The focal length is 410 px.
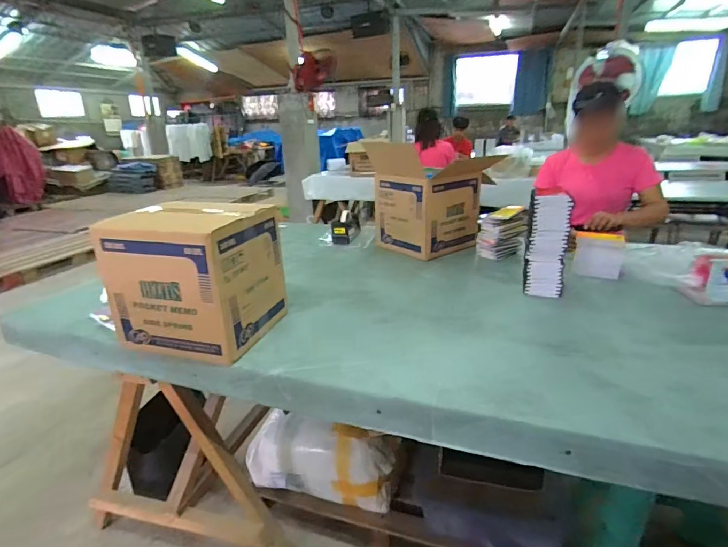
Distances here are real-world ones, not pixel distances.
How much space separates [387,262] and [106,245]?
2.938ft

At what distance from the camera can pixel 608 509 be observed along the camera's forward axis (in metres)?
1.082

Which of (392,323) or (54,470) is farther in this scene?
(54,470)

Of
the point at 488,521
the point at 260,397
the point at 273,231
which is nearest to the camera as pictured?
the point at 260,397

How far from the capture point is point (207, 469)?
1.322 m

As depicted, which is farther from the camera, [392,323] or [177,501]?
[177,501]

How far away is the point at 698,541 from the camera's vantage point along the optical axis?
126.3 centimetres

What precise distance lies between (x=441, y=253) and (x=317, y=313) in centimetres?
59.9

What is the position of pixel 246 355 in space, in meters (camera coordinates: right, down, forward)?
(-0.260, 0.180, 0.905)

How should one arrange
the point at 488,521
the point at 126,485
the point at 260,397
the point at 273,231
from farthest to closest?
the point at 126,485 → the point at 488,521 → the point at 273,231 → the point at 260,397

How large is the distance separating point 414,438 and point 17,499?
5.430 ft

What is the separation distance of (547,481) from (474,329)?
0.519 meters

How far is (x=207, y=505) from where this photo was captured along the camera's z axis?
1.548 m

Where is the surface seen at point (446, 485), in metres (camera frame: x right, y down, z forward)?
(0.250, 0.647, 1.253)

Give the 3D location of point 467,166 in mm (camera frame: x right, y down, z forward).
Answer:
(376, -387, 1485)

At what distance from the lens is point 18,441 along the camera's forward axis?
1795 mm

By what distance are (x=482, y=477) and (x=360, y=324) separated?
0.613 meters

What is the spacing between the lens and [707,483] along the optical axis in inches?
24.20

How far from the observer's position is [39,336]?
1.149m

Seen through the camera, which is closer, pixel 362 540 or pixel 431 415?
pixel 431 415

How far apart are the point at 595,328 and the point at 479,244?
57.1cm

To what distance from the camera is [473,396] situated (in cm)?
81.3

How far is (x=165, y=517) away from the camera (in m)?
1.254
